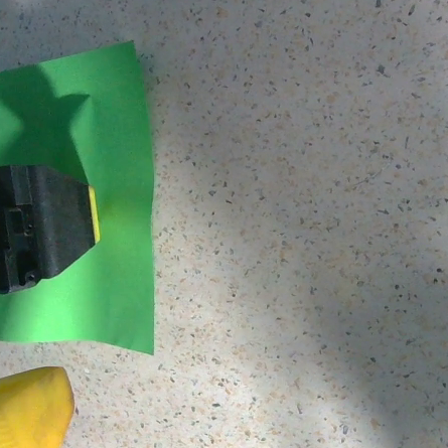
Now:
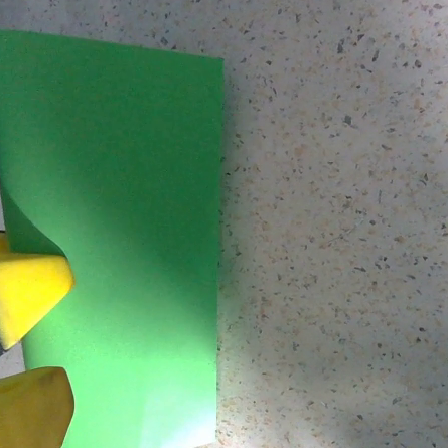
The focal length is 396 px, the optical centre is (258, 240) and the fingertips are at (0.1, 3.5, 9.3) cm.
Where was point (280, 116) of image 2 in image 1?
[315, 65]
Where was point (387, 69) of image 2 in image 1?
[421, 23]
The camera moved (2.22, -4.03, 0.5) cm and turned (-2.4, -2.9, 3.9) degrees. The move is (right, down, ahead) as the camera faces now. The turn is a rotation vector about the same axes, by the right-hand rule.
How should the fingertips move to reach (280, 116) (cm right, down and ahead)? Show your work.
Same point in image 1: (315, 65)
Lens distortion: small
With the camera's turn undone = (315, 65) rotated by (2.4, 2.9, -3.9) degrees = (324, 39)
Parallax in y = 39 − 116 = -77 px
Pixels from centre = 39 − 240 = -201 px
Depth = (focal length × move down − pixels from centre × move ahead) ÷ parallax = (396 × (-4.03) − (-201) × 0.5) ÷ (-77) = (-1595.88 − (-100.5)) ÷ (-77) = -1495.38 ÷ (-77) = 19.4 cm
Right of the camera = (x − centre x) × depth ÷ focal length = (280 − 258) × 19.4 ÷ 396 = 1.1 cm
Down from the camera = (y − centre y) × depth ÷ focal length = (116 − 240) × 19.4 ÷ 396 = -6.1 cm
Offset = (right, down, depth) − fingertips = (1.1, -6.1, 19.4) − (0.1, 3.5, 9.3) = (1.0, -9.6, 10.1) cm
Between the fingers? no
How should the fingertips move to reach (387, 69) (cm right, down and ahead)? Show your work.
Same point in image 1: (421, 23)
Lens distortion: small
With the camera's turn undone = (421, 23) rotated by (2.4, 2.9, -3.9) degrees = (433, -16)
Parallax in y = -16 − 69 = -85 px
Pixels from centre = -16 − 240 = -256 px
Depth = (focal length × move down − pixels from centre × move ahead) ÷ parallax = (396 × (-4.03) − (-256) × 0.5) ÷ (-85) = (-1595.88 − (-128)) ÷ (-85) = -1467.88 ÷ (-85) = 17.3 cm
Right of the camera = (x − centre x) × depth ÷ focal length = (387 − 258) × 17.3 ÷ 396 = 5.6 cm
Down from the camera = (y − centre y) × depth ÷ focal length = (69 − 240) × 17.3 ÷ 396 = -7.5 cm
Offset = (right, down, depth) − fingertips = (5.6, -7.5, 17.3) − (0.1, 3.5, 9.3) = (5.5, -11.0, 8.0) cm
Between the fingers? no
